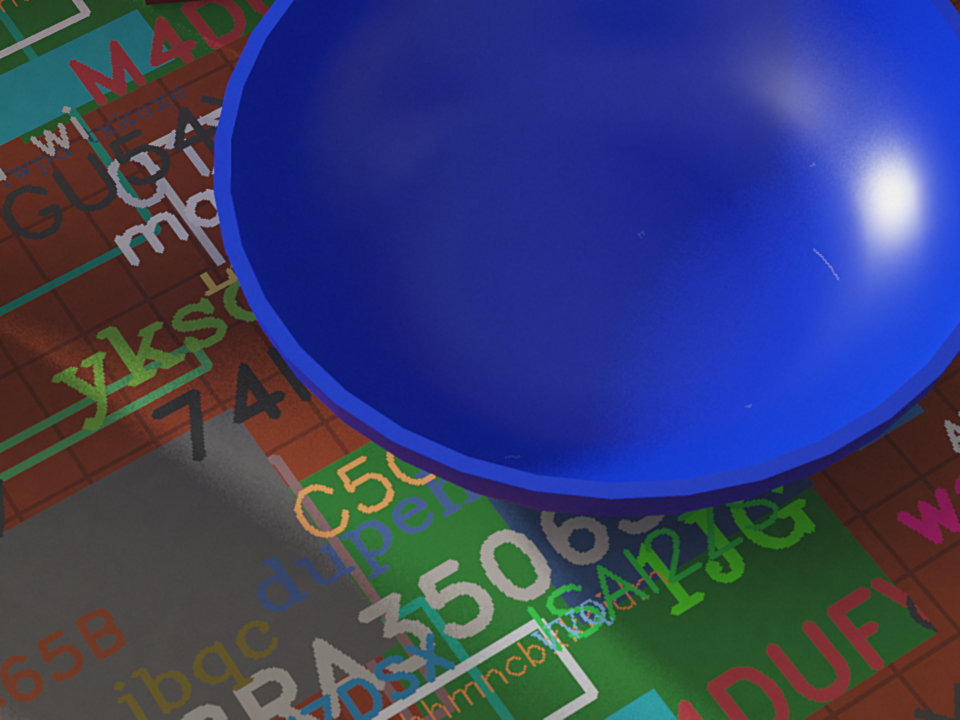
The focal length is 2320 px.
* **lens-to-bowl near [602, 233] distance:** 450 mm.
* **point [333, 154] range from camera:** 447 mm.
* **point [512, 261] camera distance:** 447 mm.
